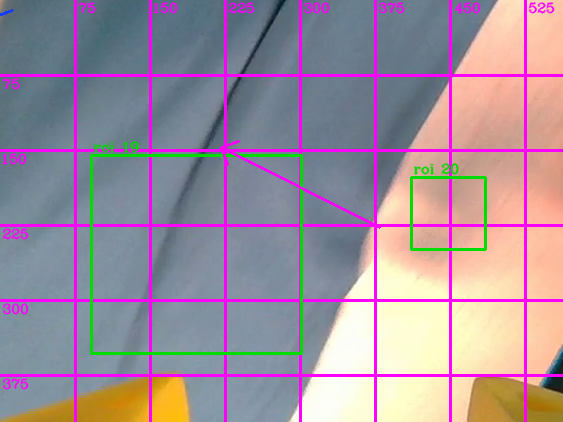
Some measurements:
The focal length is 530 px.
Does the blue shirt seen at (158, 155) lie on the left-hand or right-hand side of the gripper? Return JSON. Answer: {"estimate": "left"}
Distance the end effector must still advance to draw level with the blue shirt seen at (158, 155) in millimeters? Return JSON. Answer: {"estimate_mm": 119}
